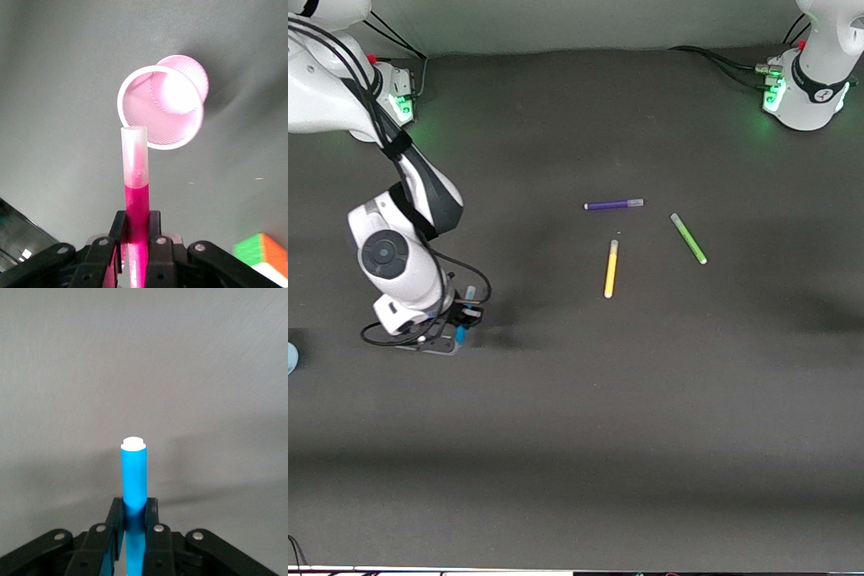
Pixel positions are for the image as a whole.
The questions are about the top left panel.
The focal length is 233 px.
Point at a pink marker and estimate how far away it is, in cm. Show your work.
Position in the image: (136, 198)
Edges: (126, 207), (148, 206)
Span in the image = sqrt((148 - 126)**2 + (207 - 206)**2) = 22 px
Real span ~ 1.4 cm
Depth = focal length * real span / span in the image = 233 * 1.4 / 22 = 14.8 cm
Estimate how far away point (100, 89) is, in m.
0.355
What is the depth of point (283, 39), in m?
0.257
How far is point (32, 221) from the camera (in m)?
0.602
